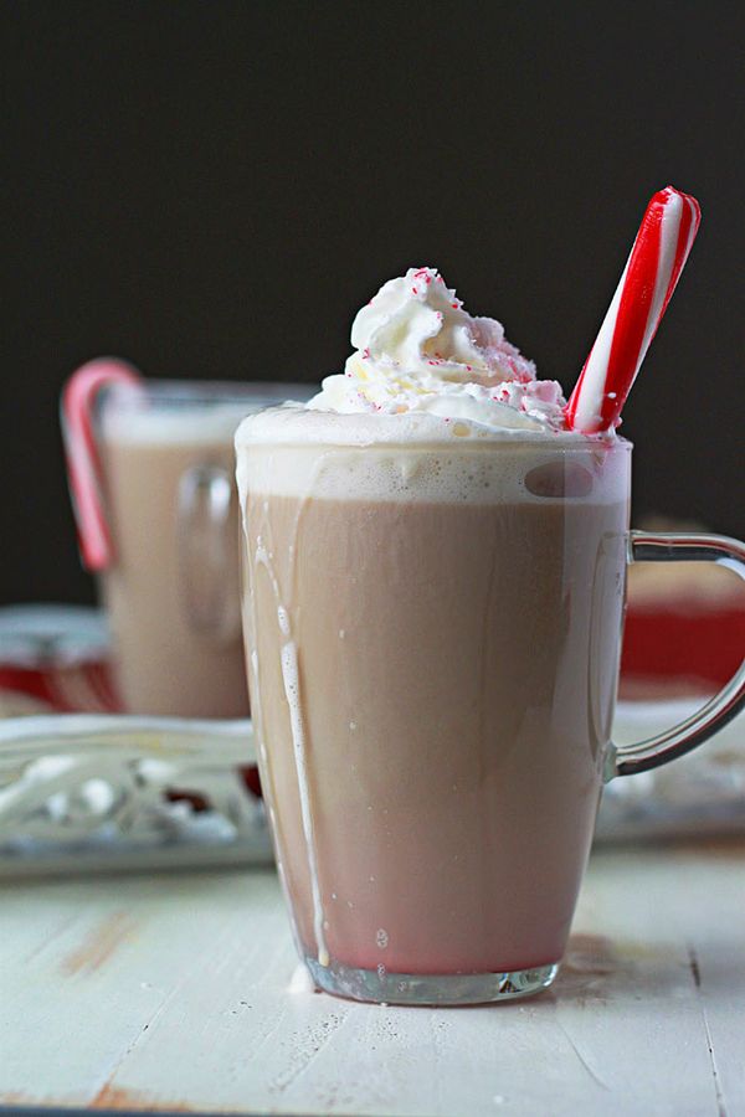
the red and white striped candy cane at 633,310 width across (m): 0.011
the hot chocolate drink at 430,652 width across (m): 0.075
the foam layer on drink at 419,464 major axis length (m): 0.078
the hot chocolate drink at 430,652 maximum length (m): 0.152
